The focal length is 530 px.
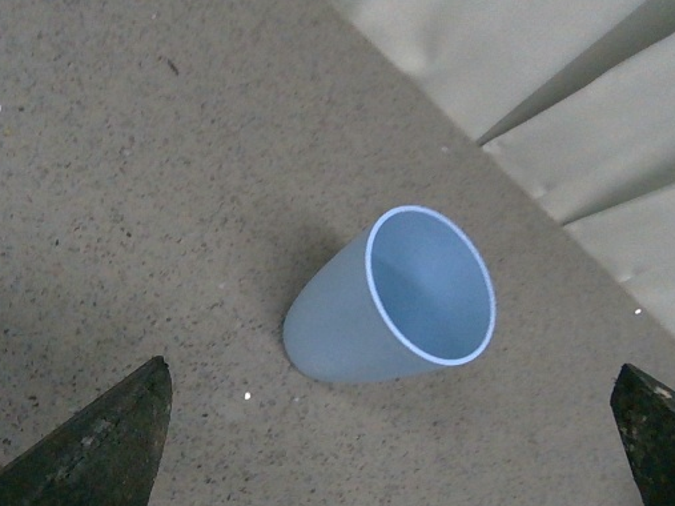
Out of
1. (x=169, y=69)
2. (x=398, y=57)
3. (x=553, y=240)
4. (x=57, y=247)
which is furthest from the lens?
(x=553, y=240)

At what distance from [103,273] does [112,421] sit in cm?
20.8

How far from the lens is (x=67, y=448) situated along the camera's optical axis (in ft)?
0.239

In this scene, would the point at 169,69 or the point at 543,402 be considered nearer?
the point at 169,69

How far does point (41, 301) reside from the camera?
0.810 ft

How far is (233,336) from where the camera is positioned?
0.294m

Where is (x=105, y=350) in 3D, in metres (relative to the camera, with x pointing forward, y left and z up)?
(0.254, 0.112, -0.047)

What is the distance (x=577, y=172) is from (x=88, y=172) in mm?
420

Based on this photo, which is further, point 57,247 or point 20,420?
point 57,247

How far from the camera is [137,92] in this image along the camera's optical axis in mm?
324

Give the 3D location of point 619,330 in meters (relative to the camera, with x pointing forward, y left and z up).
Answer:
(0.533, -0.288, -0.079)

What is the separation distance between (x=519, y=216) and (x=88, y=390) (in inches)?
15.98

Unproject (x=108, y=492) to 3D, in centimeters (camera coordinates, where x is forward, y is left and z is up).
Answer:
(7.6, 3.4, -3.5)

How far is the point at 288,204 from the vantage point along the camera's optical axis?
354 mm

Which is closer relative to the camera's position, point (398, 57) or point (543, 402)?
point (543, 402)

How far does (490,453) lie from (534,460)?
0.159ft

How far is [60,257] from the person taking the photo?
25.9 centimetres

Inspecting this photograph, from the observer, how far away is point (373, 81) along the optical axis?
46.2 cm

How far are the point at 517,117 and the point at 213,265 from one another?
326 mm

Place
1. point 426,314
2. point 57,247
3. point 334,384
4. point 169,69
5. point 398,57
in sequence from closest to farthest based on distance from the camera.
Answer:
point 57,247
point 426,314
point 334,384
point 169,69
point 398,57

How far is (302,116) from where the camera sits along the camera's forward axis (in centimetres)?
39.6

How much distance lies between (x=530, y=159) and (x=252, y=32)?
0.276 meters

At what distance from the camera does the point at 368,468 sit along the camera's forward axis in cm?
30.9
